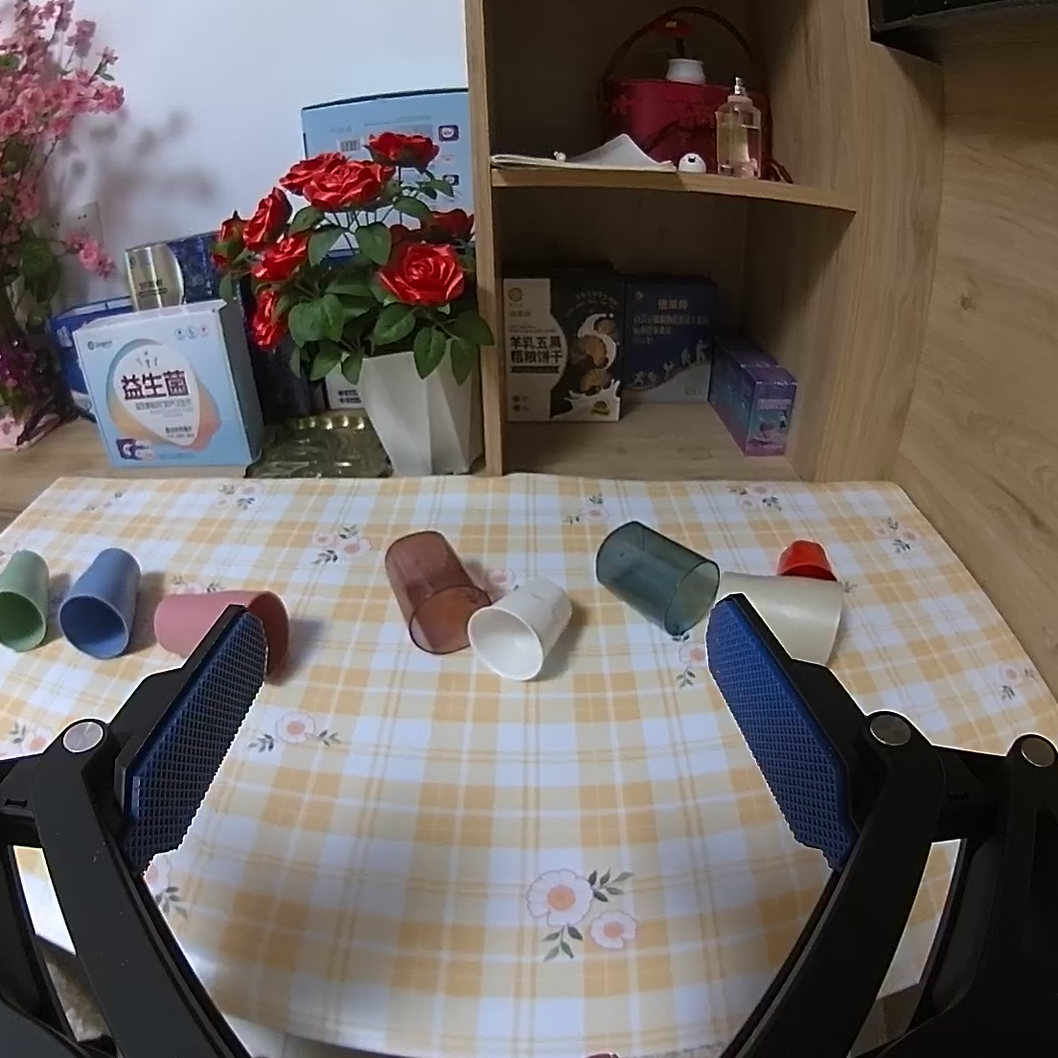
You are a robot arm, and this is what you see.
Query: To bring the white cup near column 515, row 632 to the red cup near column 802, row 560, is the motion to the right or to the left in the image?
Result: right
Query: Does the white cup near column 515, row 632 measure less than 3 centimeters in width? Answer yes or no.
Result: no
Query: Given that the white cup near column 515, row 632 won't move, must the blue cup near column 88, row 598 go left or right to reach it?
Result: right
